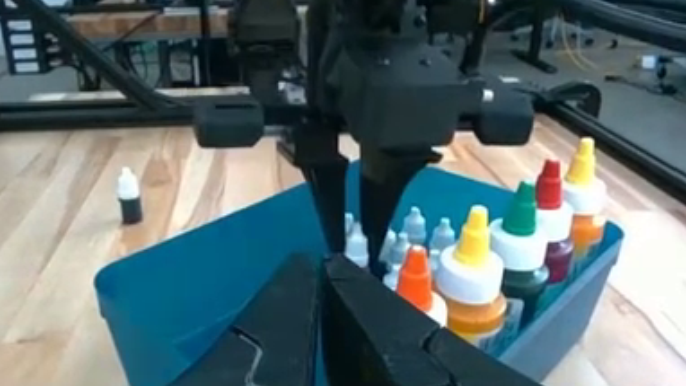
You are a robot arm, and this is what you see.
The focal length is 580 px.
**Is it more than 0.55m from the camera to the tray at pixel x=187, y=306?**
No

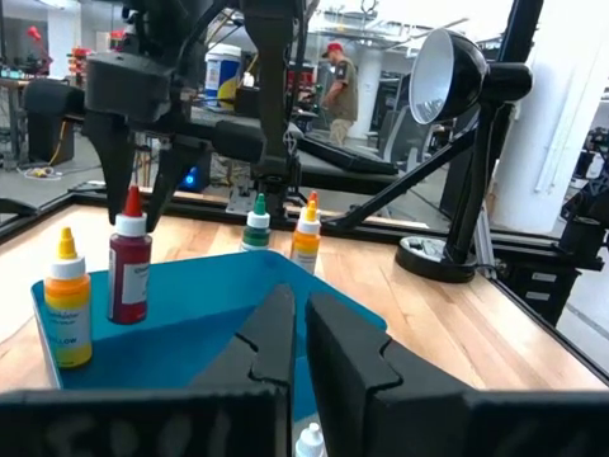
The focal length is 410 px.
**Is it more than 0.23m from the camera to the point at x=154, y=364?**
Yes

